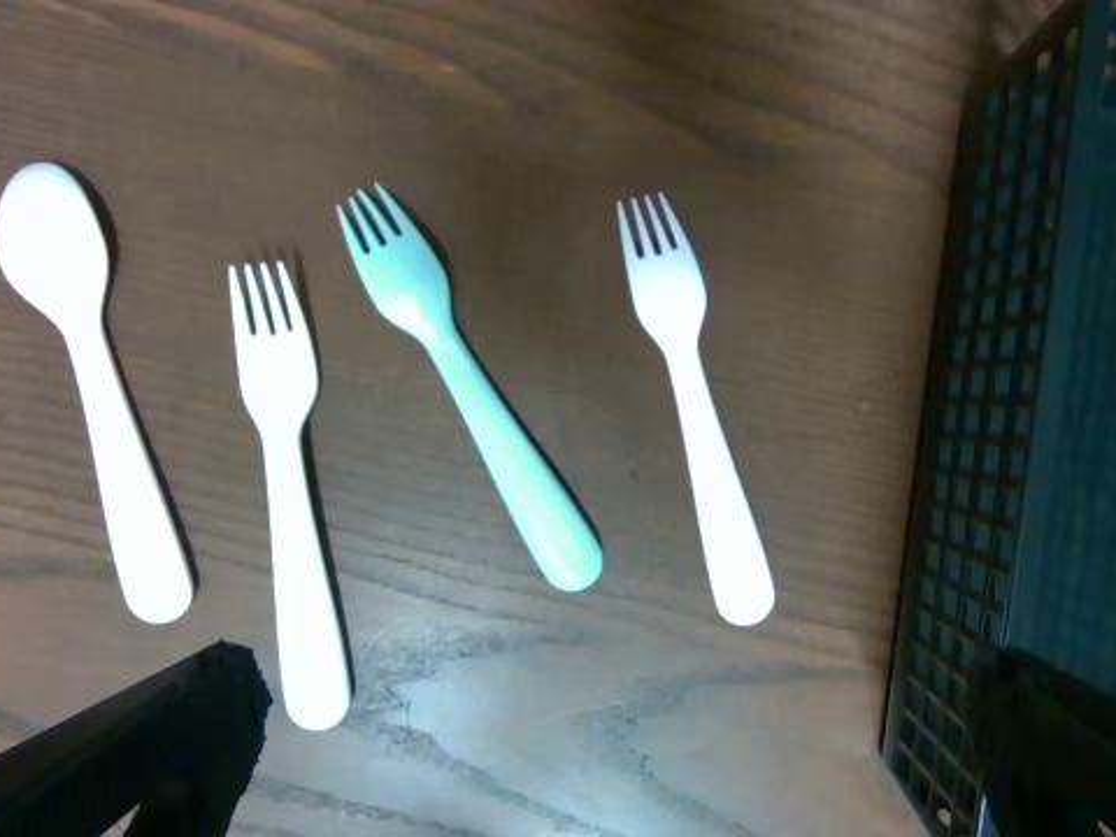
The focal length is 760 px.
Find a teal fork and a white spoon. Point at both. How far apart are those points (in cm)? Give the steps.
Teal fork: pixel (398, 266), depth ≈ 25.5 cm
White spoon: pixel (47, 229), depth ≈ 25.0 cm
Gap in the image plane ≈ 11.8 cm
Depth gap = 25.5 - 25.0 = 0.5 cm
Total distance = √(gap in the image plane² + depth gap²) = √(11.8² + 0.5²) = 11.8 cm
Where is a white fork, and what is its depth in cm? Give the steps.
Location: (273, 340)
Opposite edges: (264, 264), (322, 728)
Span in the image = √((322 - 264)² + (728 - 264)²) = 468 px
Real span ≈ 16.3 cm
Depth = focal length × real span / span in the image = 760 × 16.3 / 468 = 26.5 cm
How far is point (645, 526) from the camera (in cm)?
27.5
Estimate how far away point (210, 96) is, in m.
0.26
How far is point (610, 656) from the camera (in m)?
0.28
